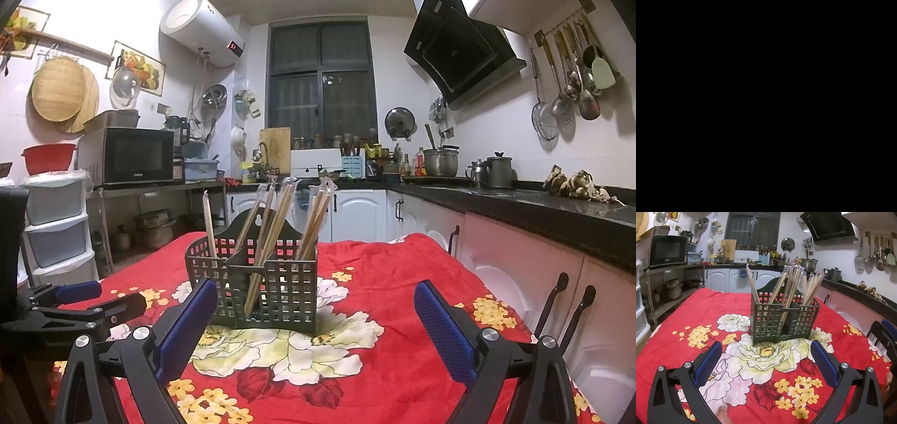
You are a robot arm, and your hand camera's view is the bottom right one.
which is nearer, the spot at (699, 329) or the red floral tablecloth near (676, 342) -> the red floral tablecloth near (676, 342)
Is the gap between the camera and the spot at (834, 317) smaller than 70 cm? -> yes
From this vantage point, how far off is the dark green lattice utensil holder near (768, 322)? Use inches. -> 10.0 in
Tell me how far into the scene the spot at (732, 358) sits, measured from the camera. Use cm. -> 20.8 cm
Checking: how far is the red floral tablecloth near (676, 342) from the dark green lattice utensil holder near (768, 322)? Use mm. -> 248 mm
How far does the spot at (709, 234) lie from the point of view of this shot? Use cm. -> 135.9 cm
